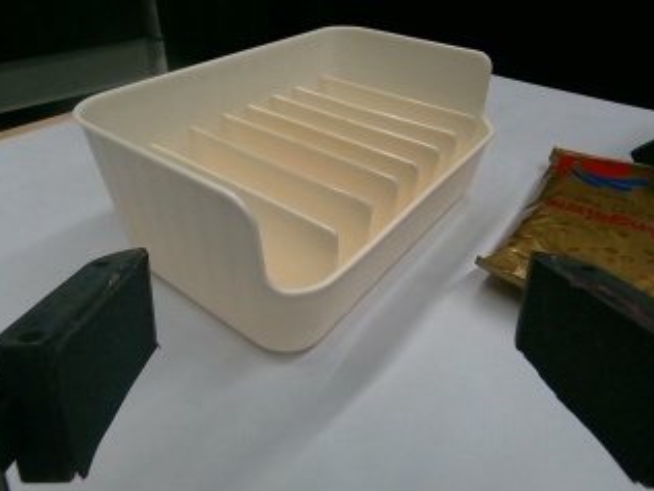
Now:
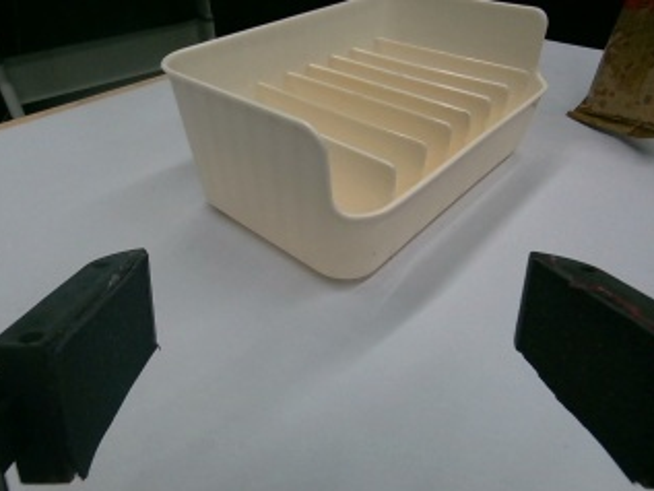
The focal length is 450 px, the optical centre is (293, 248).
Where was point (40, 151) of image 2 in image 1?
out of view
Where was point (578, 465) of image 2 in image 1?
out of view
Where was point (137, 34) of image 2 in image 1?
[82, 52]
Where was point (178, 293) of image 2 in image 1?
hidden
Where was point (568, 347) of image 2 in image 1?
on the gripper
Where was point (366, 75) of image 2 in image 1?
[309, 117]
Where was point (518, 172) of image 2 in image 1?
[468, 218]
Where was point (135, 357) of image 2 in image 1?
on the gripper
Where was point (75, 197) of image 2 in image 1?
out of view
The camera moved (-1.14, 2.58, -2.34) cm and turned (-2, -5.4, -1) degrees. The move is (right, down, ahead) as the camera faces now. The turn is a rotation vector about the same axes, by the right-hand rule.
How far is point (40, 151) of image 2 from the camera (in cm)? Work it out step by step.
Match in image 1: out of view, so can't triangulate
Estimated depth ≈ 36.3 cm
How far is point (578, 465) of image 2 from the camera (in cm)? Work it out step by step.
Match in image 1: out of view, so can't triangulate
Estimated depth ≈ 16.7 cm
